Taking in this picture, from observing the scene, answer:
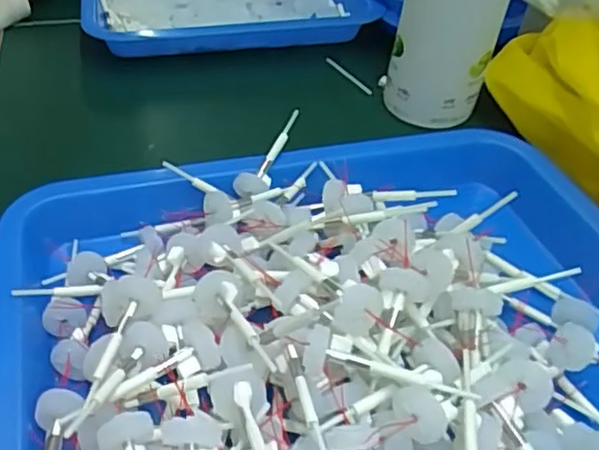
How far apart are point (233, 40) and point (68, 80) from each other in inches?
5.70

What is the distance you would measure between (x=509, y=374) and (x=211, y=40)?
36.3 cm

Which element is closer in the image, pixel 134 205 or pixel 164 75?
pixel 134 205

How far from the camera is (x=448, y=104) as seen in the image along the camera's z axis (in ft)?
1.55

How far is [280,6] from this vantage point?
615 millimetres

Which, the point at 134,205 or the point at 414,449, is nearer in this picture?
the point at 414,449

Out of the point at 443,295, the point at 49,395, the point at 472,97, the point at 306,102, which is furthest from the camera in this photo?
the point at 306,102

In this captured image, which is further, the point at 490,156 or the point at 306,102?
the point at 306,102

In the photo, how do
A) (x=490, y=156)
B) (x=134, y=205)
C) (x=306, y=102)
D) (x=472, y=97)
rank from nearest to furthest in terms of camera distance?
(x=134, y=205), (x=490, y=156), (x=472, y=97), (x=306, y=102)

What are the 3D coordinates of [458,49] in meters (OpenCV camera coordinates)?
(0.108, -0.121, 0.448)

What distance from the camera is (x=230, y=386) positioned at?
0.24 m

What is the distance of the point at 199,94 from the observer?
1.629 feet

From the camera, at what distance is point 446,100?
1.543 feet

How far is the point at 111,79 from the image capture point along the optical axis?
50.9cm

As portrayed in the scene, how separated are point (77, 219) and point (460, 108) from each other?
0.944 feet

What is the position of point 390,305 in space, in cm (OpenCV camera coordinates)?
(3.8, 3.5, 28.8)

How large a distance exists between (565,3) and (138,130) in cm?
32.9

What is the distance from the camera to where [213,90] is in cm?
51.5

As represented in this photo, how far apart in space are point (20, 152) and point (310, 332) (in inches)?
15.16

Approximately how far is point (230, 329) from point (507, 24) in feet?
1.30

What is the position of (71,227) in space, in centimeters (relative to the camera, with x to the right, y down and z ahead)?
(-13.3, 0.2, 35.4)

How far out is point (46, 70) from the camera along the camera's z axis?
525 millimetres

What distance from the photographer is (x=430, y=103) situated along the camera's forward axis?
1.559 feet
